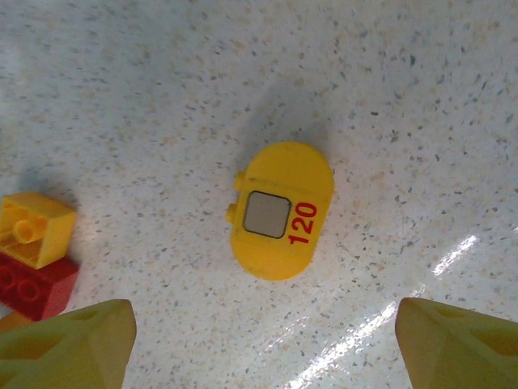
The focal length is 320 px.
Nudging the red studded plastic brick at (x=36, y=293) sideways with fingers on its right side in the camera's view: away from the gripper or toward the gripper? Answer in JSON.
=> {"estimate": "away from the gripper"}
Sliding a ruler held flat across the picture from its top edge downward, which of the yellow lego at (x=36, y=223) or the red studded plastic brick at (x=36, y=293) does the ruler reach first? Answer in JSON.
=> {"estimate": "the yellow lego"}
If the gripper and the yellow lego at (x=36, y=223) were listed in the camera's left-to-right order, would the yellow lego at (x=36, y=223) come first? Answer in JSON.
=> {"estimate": "yes"}
